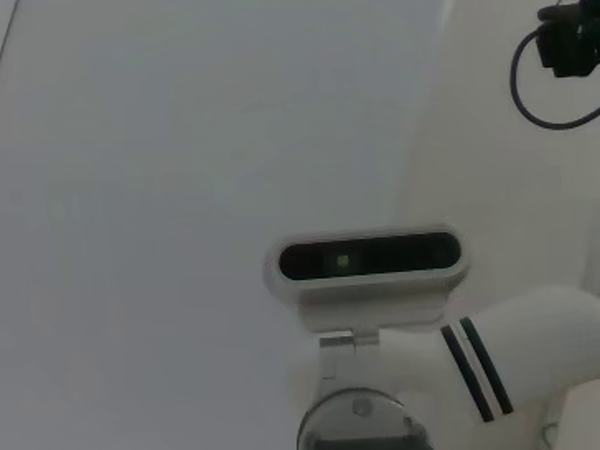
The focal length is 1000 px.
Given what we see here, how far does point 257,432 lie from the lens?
886 millimetres

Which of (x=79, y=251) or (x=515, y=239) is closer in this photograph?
(x=79, y=251)

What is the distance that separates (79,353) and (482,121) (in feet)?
4.539

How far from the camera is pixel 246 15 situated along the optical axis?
0.939m

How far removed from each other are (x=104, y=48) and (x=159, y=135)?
4.09 inches

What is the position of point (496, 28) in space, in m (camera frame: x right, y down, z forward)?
(0.411, -0.413, 2.134)

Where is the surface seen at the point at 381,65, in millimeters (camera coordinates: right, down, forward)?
(74, -146, 919)

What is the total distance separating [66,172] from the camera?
93.4cm

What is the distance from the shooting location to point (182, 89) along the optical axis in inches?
36.82

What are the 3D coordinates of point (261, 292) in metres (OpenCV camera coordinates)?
(-0.035, 0.061, 0.906)

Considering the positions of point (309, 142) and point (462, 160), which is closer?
point (309, 142)

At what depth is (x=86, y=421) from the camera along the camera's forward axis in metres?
0.900

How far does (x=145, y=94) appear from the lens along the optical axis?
938 millimetres

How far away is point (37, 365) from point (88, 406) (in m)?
0.061

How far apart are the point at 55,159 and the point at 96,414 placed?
9.44 inches

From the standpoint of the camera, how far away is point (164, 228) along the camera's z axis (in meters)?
0.919

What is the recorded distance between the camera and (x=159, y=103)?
0.936m

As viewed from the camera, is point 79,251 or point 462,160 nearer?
point 79,251

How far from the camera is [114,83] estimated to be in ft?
3.091

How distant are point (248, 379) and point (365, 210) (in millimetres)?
183

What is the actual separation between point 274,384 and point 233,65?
29.6 centimetres
